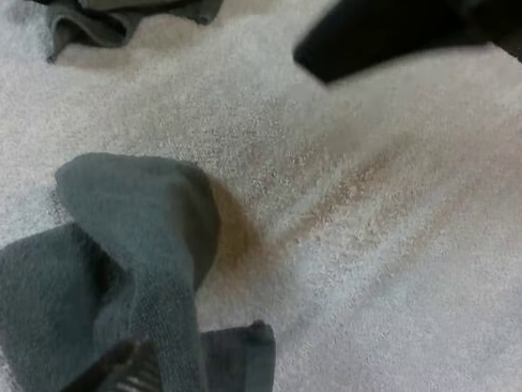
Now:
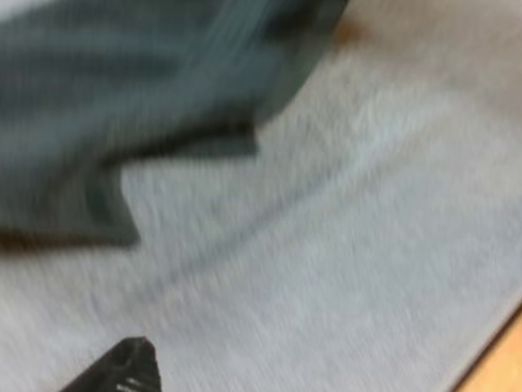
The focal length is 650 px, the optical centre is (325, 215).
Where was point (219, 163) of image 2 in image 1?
[239, 291]
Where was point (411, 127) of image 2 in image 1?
[413, 227]
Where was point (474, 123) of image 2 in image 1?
[473, 213]
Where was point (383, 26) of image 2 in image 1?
[374, 137]
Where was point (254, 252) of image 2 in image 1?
[279, 371]
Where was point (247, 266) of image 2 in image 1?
[275, 385]
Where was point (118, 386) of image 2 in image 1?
on the gripper
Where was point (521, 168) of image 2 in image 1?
out of view
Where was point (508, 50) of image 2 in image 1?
[496, 139]
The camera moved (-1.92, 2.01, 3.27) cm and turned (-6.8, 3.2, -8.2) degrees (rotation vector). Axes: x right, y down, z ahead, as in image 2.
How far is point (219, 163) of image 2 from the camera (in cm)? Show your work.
Match in image 1: (239, 291)
Lens distortion: small
Without the rotation = (239, 291) rotated by (6.8, -3.2, 8.2) degrees = (198, 198)
Disparity in y = 198 - 163 = 35 px
Pixels from centre = 198 - 215 = -17 px
Depth = (focal length * move down - pixels from centre * move ahead) / disparity = (650 * 2.01 - (-17) * 3.27) / 35 = (1306.5 - (-55.59)) / 35 = 1362.09 / 35 = 38.9 cm
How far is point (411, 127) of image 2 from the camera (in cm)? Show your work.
Match in image 1: (413, 227)
Lens distortion: small
Without the rotation = (413, 227) rotated by (6.8, -3.2, 8.2) degrees = (380, 160)
Disparity in y = 160 - 127 = 33 px
Pixels from centre = 160 - 215 = -55 px
Depth = (focal length * move down - pixels from centre * move ahead) / disparity = (650 * 2.01 - (-55) * 3.27) / 33 = (1306.5 - (-179.85)) / 33 = 1486.35 / 33 = 45.0 cm
